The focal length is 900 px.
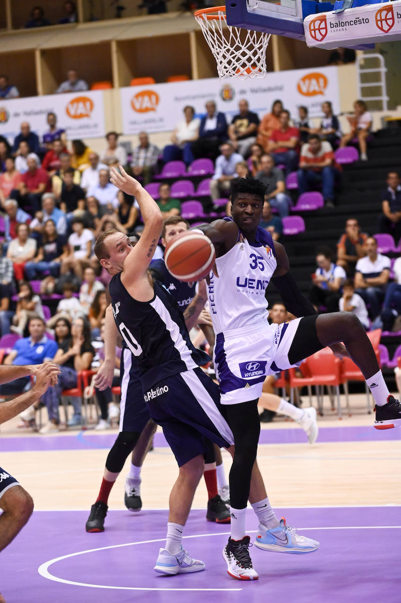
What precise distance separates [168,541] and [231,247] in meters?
1.65

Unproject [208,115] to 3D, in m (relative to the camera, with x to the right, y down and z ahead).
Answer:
(0.15, -3.68, 17.83)

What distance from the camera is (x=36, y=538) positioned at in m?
6.15

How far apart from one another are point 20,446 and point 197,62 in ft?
40.3

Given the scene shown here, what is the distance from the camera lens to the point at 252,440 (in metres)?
4.82

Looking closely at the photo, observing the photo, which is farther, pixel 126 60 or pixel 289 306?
pixel 126 60

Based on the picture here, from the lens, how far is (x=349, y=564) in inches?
193

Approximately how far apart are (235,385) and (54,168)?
15.1m

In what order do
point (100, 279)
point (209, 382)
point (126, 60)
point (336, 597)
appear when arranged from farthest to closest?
point (126, 60), point (100, 279), point (209, 382), point (336, 597)

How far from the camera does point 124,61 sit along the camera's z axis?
72.8 ft

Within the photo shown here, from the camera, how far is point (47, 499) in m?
7.61

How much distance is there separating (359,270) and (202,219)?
3.62 metres

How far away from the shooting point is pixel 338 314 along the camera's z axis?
4843mm

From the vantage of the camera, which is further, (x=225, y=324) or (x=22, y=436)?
(x=22, y=436)

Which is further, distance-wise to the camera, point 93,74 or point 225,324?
point 93,74

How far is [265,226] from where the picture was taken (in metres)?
14.9

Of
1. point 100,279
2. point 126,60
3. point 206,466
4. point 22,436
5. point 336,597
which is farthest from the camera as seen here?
point 126,60

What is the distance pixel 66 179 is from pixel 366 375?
1357cm

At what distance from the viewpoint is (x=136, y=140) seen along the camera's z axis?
64.5ft

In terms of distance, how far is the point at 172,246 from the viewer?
436 cm

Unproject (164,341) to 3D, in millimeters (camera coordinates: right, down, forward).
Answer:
(-204, 224, 5113)

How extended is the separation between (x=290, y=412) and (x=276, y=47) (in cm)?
1271

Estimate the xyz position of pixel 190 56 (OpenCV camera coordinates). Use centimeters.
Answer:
(-26, -622, 2288)
